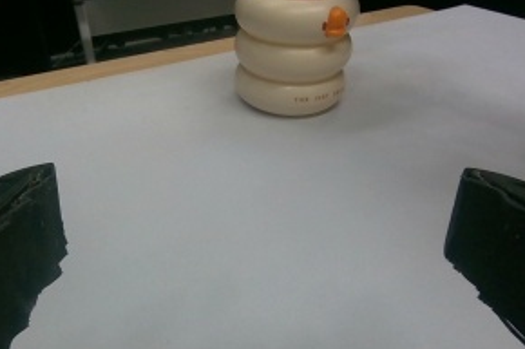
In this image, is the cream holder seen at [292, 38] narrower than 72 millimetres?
No.
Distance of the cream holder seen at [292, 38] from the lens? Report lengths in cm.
Approximately 30.7 centimetres.
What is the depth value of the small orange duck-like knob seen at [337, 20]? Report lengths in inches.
Approximately 11.7 inches.
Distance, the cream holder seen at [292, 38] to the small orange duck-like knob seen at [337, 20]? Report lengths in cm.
Approximately 3.6 centimetres.
